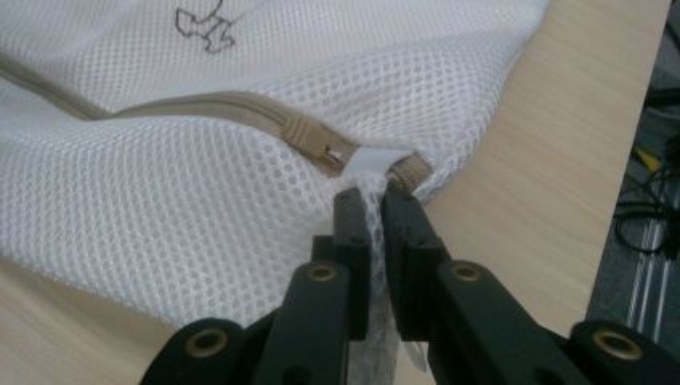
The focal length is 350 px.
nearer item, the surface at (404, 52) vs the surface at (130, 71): surface at (404, 52)
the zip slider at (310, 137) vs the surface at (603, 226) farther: surface at (603, 226)
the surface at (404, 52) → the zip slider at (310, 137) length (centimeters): 5.2
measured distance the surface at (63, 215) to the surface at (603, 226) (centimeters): 28.5
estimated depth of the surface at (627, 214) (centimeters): 99.8
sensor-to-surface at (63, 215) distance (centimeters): 12.0
